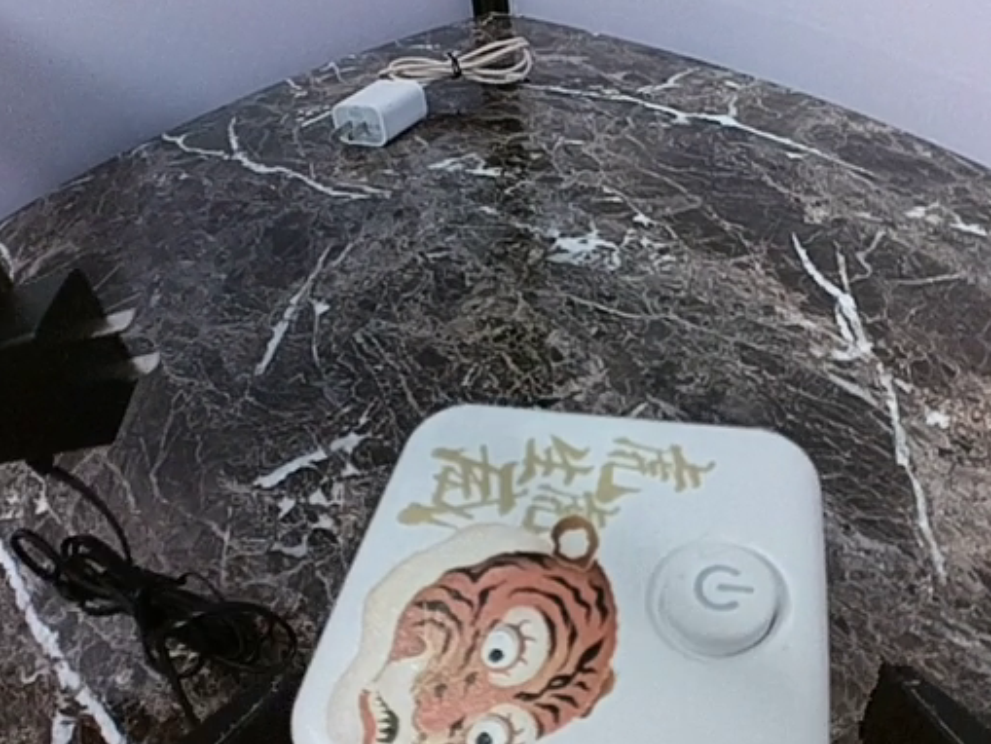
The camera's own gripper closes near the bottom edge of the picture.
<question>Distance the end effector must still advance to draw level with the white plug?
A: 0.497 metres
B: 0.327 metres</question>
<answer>B</answer>
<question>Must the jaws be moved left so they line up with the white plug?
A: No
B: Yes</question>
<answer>B</answer>
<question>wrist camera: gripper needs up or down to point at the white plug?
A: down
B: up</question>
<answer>B</answer>
